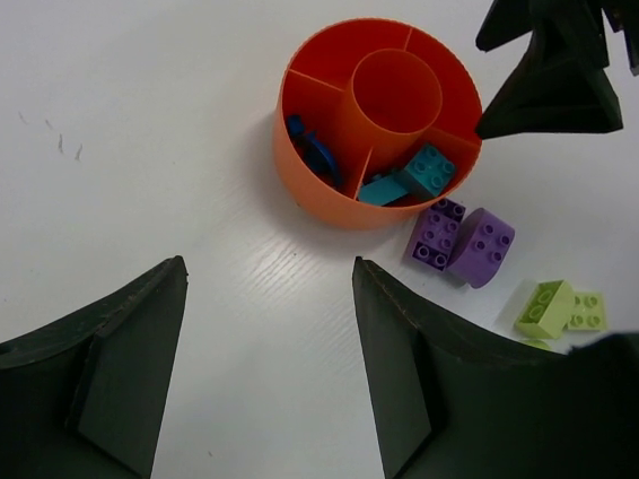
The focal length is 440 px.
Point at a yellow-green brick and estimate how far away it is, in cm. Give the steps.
Location: (545, 315)
Opposite edges: (533, 337), (565, 281)
Size in the image = √((565 − 533)² + (337 − 281)²) = 64 px
True size ≈ 5.3 cm
Distance = focal length × true size ÷ size in the image = 440 × 5.3 ÷ 64 = 36.4 cm
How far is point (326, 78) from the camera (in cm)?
36.8
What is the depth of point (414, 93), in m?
0.32
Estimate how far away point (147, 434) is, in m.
0.11
